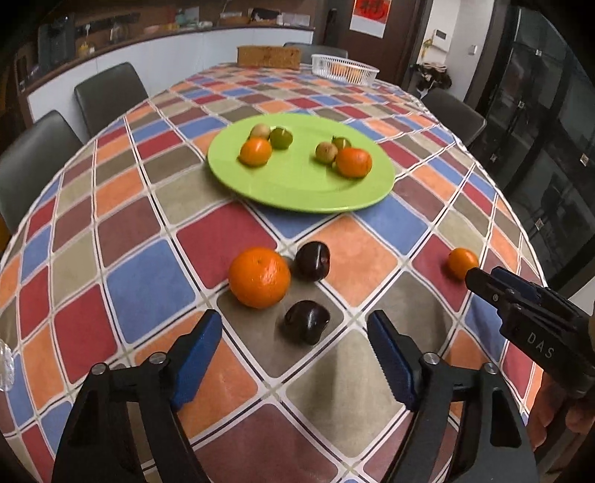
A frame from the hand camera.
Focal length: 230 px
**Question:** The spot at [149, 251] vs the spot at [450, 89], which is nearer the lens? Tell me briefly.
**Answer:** Going with the spot at [149, 251].

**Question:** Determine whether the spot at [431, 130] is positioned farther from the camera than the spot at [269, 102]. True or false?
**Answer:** true

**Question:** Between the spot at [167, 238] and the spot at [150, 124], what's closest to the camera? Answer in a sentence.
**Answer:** It looks like the spot at [167, 238] is nearer.

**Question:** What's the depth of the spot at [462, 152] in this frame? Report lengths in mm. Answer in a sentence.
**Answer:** It's about 420 mm away.

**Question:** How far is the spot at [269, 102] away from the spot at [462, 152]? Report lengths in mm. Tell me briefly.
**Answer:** ~477 mm

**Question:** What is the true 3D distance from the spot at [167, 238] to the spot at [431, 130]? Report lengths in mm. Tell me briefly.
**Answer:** Approximately 627 mm.

